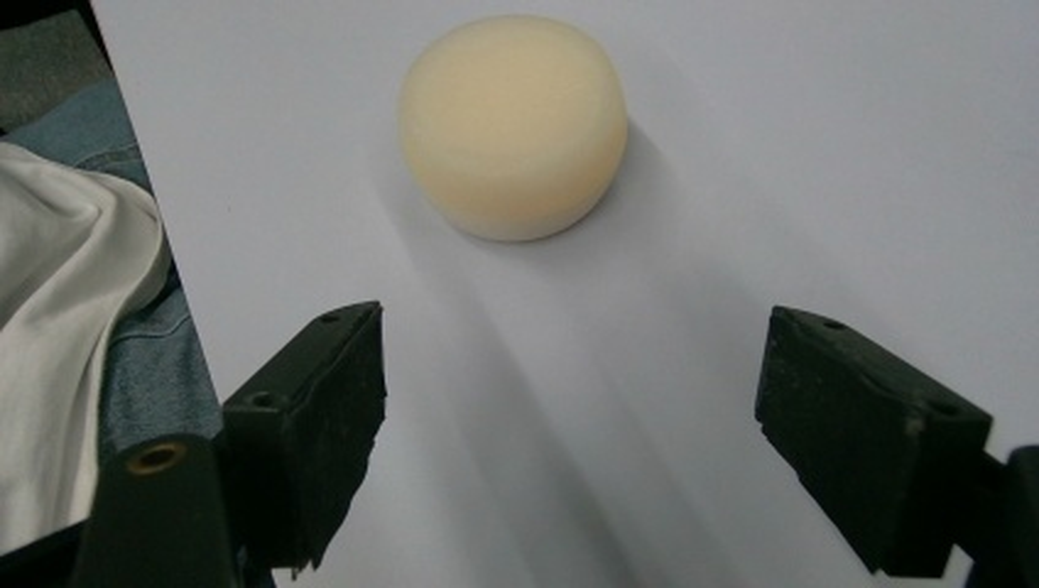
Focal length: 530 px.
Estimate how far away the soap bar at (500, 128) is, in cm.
14.6
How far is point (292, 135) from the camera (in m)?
0.190
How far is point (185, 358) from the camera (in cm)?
25.5
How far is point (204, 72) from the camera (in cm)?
20.9
